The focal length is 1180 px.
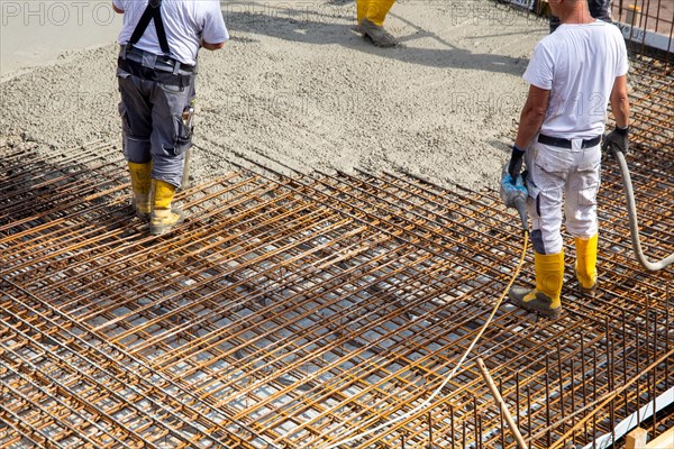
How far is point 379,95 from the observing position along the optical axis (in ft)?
28.0

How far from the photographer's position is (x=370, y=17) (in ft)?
30.9

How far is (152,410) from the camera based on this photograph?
17.4 feet

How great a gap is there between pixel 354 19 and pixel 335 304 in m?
4.42

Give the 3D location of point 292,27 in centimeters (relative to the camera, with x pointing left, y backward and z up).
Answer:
(37, -971, 163)

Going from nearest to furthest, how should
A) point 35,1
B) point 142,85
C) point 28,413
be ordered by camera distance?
1. point 28,413
2. point 142,85
3. point 35,1

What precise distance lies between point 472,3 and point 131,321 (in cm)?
544

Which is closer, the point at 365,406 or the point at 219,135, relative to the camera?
the point at 365,406

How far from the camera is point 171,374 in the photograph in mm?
5496

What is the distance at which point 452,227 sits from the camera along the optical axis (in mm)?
6871

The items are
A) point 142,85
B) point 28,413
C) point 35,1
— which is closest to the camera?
point 28,413

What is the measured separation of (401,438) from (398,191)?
290 cm

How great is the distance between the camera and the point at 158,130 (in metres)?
6.58

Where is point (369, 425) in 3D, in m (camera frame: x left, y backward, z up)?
(-0.14, -5.16, -0.88)

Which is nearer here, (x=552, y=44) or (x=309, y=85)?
(x=552, y=44)

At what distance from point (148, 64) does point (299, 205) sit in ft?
4.40

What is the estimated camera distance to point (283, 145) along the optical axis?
7.84 m

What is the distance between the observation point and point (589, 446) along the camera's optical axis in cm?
496

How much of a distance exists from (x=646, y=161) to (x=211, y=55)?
340 cm

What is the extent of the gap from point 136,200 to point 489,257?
6.79ft

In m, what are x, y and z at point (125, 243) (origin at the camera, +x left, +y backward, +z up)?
(1.20, -6.67, -0.10)

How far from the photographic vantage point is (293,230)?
6832 millimetres

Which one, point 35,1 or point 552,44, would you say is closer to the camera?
point 552,44
